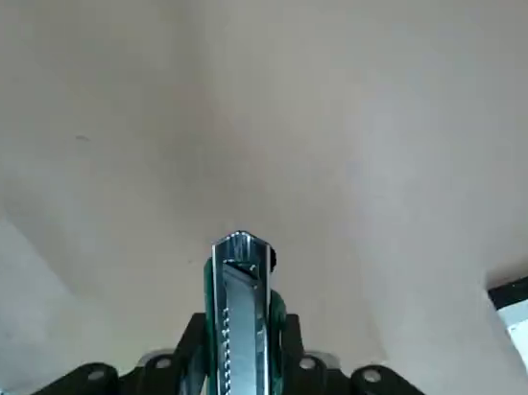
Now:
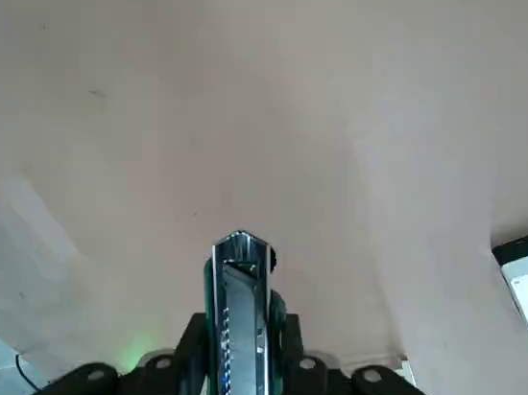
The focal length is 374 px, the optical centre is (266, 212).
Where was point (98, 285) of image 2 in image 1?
[84, 324]
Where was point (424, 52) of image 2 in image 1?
[413, 99]
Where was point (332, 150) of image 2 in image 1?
[321, 193]
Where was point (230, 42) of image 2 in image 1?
[216, 88]
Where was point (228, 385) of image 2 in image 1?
moved
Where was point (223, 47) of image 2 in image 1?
[208, 93]
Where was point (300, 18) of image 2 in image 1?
[285, 65]
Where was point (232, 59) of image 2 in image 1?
[218, 105]
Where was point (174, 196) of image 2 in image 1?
[160, 237]
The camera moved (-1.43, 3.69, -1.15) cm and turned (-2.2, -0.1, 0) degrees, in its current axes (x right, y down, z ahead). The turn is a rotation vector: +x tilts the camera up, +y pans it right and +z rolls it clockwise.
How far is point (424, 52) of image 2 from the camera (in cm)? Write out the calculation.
Same point in image 1: (413, 99)
Lens distortion: small
Without the rotation = (413, 99) rotated by (2.2, 0.1, 0) degrees = (416, 83)
Parallax in y = 83 - 52 = 31 px
Pixels from centre = 83 - 212 = -129 px
Depth = (focal length · move down - pixels from centre · move ahead) / parallax = (374 · 3.69 - (-129) · (-1.15)) / 31 = (1380.06 - 148.35) / 31 = 1231.71 / 31 = 39.7 cm
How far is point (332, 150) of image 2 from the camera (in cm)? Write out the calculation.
Same point in image 1: (321, 193)
Lens distortion: small
Without the rotation = (321, 193) rotated by (2.2, 0.1, 0) degrees = (322, 179)
Parallax in y = 179 - 150 = 29 px
Pixels from centre = 179 - 212 = -33 px
Depth = (focal length · move down - pixels from centre · move ahead) / parallax = (374 · 3.69 - (-33) · (-1.15)) / 29 = (1380.06 - 37.95) / 29 = 1342.11 / 29 = 46.3 cm
